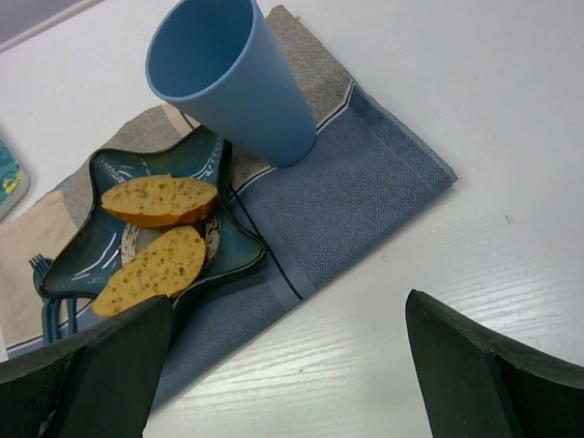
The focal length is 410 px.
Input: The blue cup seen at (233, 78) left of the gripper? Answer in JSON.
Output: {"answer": true}
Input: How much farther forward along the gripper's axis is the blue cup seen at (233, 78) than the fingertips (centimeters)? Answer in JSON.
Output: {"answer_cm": 15.2}
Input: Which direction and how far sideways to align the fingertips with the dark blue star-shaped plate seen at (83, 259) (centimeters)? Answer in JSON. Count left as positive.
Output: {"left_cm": 19.3}
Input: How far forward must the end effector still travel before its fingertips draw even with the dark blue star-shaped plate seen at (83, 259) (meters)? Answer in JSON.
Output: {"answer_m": 0.151}
